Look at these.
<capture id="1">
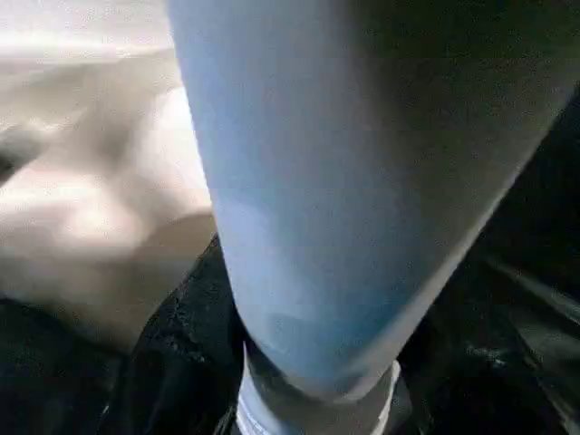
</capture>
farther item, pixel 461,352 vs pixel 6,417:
pixel 6,417
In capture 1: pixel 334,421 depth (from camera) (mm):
94
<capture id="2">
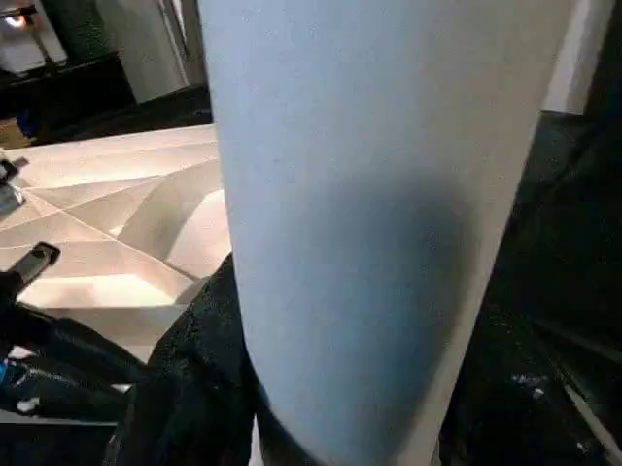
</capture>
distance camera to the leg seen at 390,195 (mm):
46
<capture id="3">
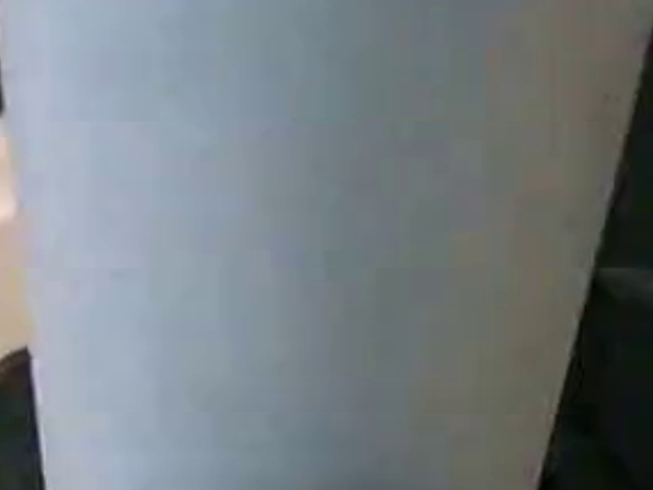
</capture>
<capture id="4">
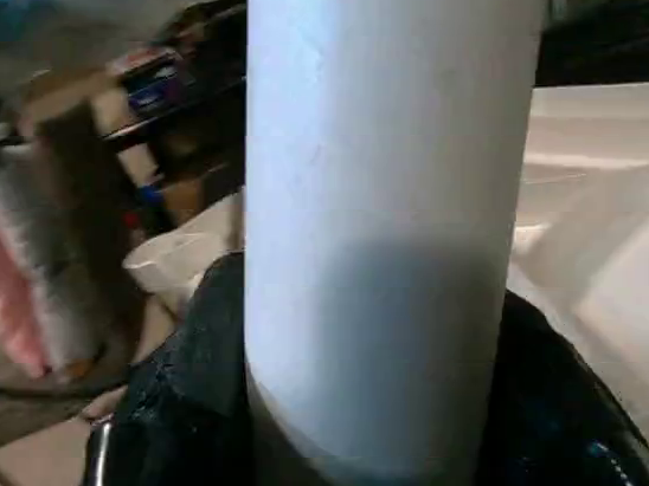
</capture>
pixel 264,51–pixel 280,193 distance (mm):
19
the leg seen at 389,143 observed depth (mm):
57
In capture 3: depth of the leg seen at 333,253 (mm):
51
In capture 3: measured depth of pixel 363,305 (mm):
52
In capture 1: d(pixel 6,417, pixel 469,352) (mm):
155
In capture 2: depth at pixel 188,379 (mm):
62
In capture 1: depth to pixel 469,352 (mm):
70
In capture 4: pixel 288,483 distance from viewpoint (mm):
72
